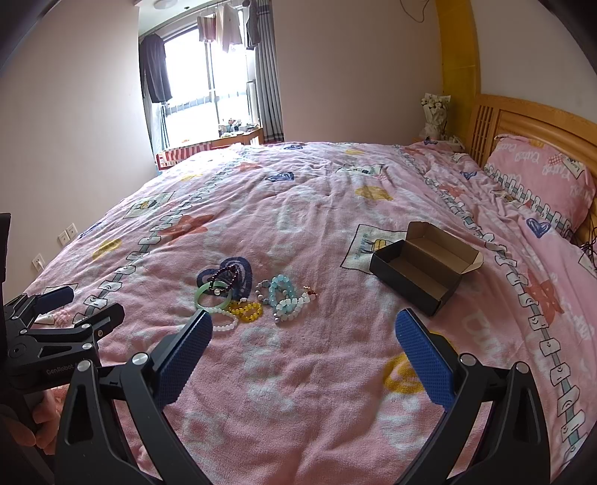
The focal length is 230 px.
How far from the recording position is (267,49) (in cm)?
177.0

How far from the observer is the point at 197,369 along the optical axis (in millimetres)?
272

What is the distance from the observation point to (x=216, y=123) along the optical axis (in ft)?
8.34

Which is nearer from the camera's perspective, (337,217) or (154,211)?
(337,217)

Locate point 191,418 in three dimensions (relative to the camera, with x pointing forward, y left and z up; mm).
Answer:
(207, 140, -221)

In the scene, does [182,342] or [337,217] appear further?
[337,217]

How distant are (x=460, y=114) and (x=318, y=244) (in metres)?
1.76

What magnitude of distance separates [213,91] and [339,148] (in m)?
2.19

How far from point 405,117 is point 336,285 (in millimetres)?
1910

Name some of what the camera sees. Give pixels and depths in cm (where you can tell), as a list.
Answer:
- open black box (422,272): 41.1 cm
- pink pillow (541,172)
- green bangle (211,295)

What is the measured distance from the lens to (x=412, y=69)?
1.39 meters

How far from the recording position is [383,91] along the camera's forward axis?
1552 mm

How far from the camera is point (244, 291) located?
414 millimetres

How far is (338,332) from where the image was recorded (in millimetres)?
328

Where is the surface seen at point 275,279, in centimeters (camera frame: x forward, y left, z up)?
(43.0, 4.9, -6.3)

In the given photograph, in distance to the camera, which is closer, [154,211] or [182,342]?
[182,342]

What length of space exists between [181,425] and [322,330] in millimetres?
253

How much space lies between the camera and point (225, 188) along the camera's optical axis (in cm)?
81.4
